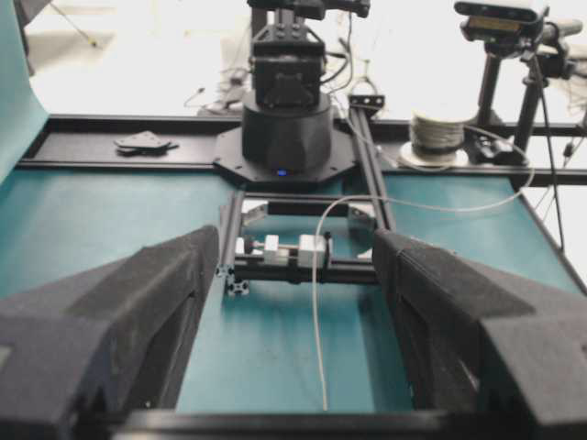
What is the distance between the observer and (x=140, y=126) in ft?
3.044

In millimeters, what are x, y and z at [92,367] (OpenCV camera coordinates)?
(-32, 25, 97)

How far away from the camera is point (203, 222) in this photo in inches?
27.69

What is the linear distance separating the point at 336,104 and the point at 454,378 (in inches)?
36.43

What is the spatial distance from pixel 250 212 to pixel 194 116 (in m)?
0.322

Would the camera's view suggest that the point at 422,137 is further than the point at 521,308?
Yes

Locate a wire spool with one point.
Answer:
[436, 133]

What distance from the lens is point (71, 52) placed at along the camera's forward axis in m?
2.741

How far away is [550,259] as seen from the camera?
65.5 cm

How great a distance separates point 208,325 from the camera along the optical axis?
0.546m

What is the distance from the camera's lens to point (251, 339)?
0.534 metres

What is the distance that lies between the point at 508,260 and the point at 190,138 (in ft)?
1.640

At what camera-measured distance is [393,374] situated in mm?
503

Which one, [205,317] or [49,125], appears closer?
[205,317]

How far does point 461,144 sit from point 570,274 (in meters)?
0.289

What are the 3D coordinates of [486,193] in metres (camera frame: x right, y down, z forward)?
(0.272, -0.030, 0.782)

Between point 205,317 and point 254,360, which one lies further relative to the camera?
point 205,317

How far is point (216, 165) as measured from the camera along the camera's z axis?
812 millimetres
